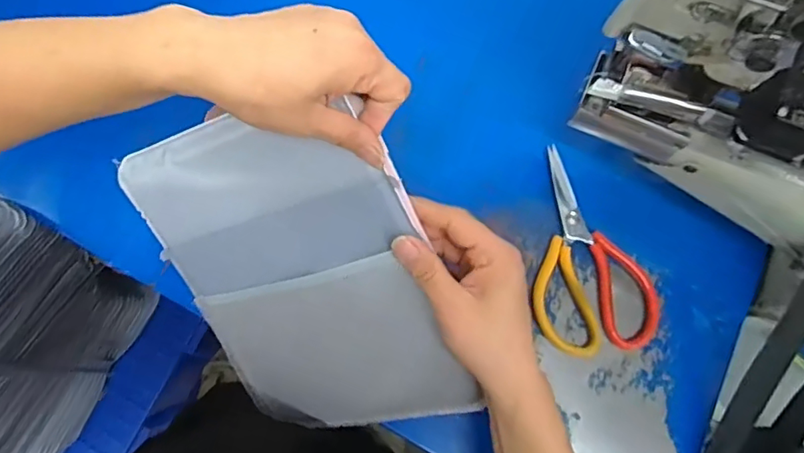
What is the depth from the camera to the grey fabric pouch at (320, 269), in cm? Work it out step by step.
Opposite edges: (220, 115), (356, 426)
True size across the line of sight ≈ 27.6 cm
Size in pixels = √((356 − 220)² + (426 − 115)²) = 339 px
Focal length ≈ 530 px
Distance from the camera = focal length × true size ÷ size in pixels = 530 × 27.6 ÷ 339 = 43.2 cm
